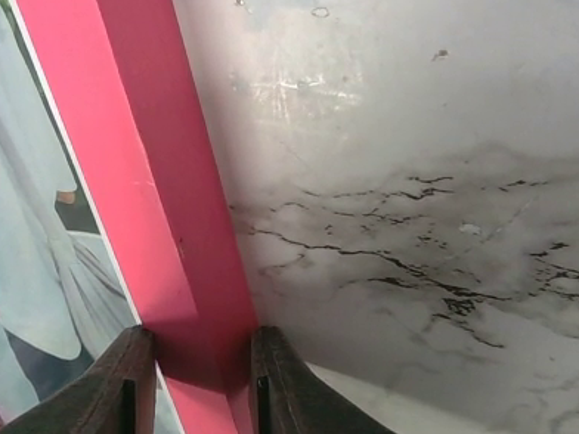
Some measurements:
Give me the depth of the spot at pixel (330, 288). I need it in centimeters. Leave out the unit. 13.1
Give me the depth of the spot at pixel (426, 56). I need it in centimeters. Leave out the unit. 9.7
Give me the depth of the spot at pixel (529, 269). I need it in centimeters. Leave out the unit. 10.7
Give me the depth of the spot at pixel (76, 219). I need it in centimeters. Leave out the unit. 15.3
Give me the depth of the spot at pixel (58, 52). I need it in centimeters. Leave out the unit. 10.6
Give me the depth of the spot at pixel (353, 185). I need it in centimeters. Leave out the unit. 11.5
